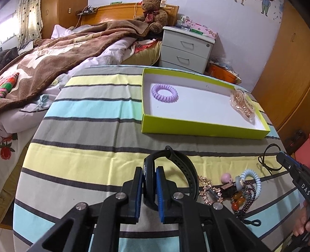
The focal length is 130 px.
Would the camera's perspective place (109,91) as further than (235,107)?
No

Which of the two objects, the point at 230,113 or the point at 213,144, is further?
the point at 230,113

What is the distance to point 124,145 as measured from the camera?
167 millimetres

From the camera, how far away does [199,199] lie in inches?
5.18

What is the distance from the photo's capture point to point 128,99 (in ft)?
0.756

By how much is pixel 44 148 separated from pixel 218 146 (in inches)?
10.77

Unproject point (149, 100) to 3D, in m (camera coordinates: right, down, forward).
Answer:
(-0.010, -0.046, 0.232)

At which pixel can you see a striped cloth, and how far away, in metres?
(87, 127), 0.177 metres

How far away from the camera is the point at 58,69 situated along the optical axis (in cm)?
38.3

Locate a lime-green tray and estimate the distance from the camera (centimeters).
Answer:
(203, 131), 18.7 centimeters

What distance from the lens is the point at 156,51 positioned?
92.9 centimetres

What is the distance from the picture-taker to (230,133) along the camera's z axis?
19.5cm

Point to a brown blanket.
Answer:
(45, 62)

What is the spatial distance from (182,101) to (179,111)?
0.034m

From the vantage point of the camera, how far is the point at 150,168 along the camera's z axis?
11.0cm

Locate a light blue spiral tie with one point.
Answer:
(253, 177)

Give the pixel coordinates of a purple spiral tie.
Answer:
(164, 93)

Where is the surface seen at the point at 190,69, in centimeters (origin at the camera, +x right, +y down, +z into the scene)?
(29.4, -46.5, 96.1)

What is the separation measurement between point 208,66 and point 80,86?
1.201m

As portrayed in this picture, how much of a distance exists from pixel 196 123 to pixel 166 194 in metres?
0.118

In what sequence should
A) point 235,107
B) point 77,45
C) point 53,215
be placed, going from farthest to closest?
point 77,45 → point 235,107 → point 53,215

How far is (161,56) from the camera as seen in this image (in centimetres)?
97.7

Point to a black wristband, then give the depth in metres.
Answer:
(184, 167), 0.126 metres
